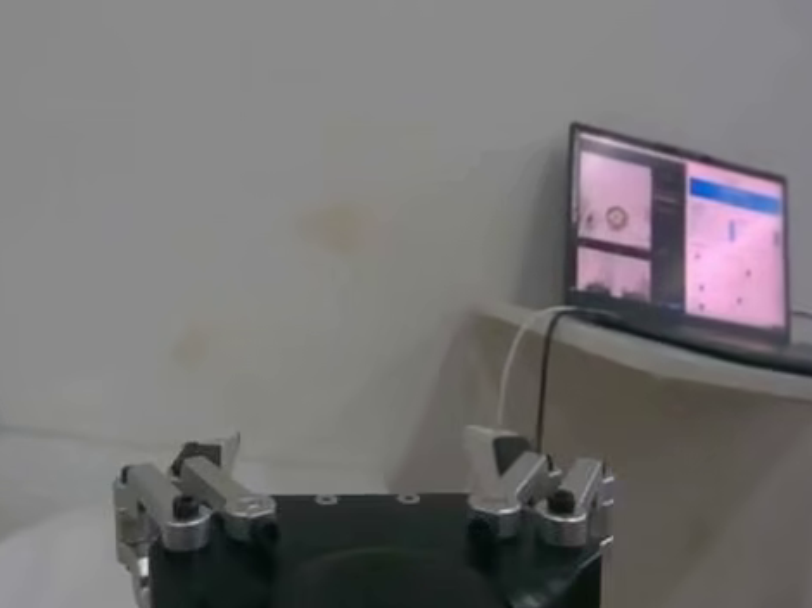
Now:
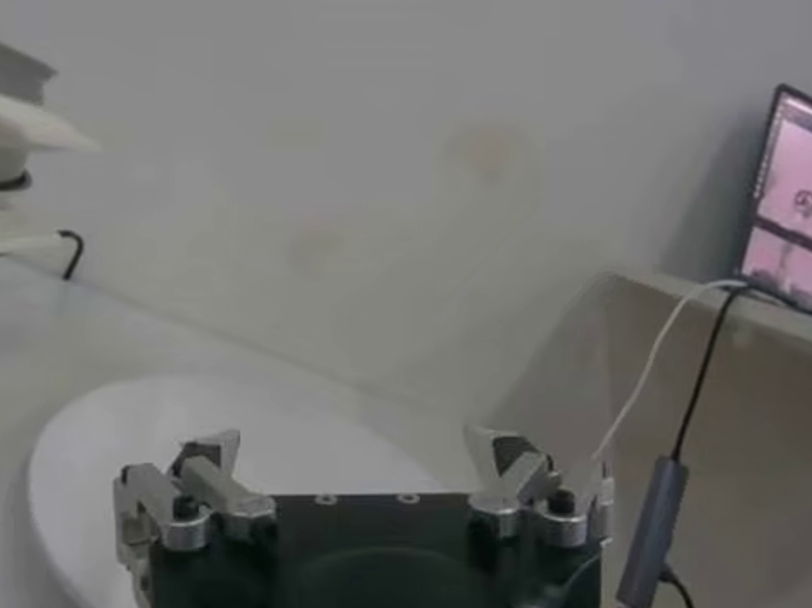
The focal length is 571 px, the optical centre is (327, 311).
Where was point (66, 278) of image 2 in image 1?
out of view
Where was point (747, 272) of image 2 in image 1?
[581, 287]
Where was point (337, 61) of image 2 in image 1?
[185, 177]
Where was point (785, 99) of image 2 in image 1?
[579, 134]
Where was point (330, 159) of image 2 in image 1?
[198, 264]
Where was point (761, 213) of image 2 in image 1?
[581, 234]
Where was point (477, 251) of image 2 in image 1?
[351, 316]
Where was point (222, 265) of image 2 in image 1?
[117, 380]
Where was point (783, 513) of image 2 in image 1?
[677, 486]
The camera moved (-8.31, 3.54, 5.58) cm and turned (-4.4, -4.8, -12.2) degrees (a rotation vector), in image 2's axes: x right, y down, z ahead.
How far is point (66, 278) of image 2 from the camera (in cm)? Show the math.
Same point in image 1: out of view, so can't triangulate
Estimated depth: about 66.0 cm
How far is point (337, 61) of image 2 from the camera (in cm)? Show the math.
Same point in image 1: (185, 177)
Lens distortion: small
Without the rotation = (185, 177) rotated by (4.4, 4.8, 12.2) degrees = (268, 110)
Shift in x = 268 - 337 = -69 px
Pixels from centre = 268 - 327 = -59 px
Depth = (focal length * move right - pixels from centre * move ahead) / shift = (571 * (-8.31) - (-59) * 5.58) / (-69) = (-4745.01 - (-329.22)) / (-69) = -4415.79 / (-69) = 64.0 cm
